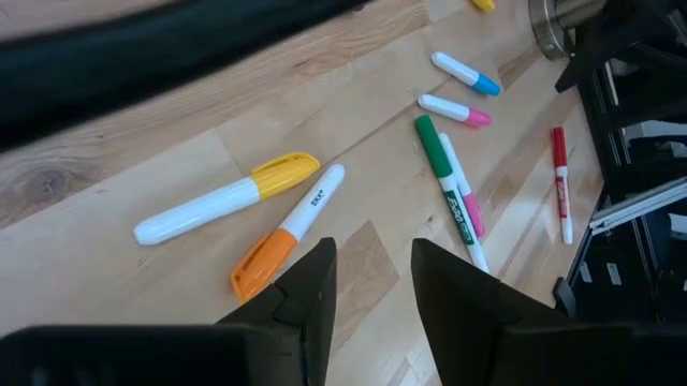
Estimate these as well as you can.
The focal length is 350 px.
Suppose the green marker at <437, 157> is dragged straight away from the yellow marker at <280, 175>. Which way does it move in the camera's view, right or left?
right
To pan the camera from the yellow marker at <280, 175> toward the blue marker at <447, 63>, which way should it not turn, left or right?
left
For someone standing behind the camera and looking the same way, is the blue marker at <447, 63> to their right or left?
right
Assuming the blue marker at <447, 63> and the yellow marker at <280, 175> were identical in real size, which would cover fewer pixels, the yellow marker at <280, 175> or the blue marker at <447, 63>?
the blue marker
A helper must lay a rope straight from the camera to one object. Which requires the shortest rope, the yellow marker at <280, 175> or the green marker at <437, 157>?
the yellow marker
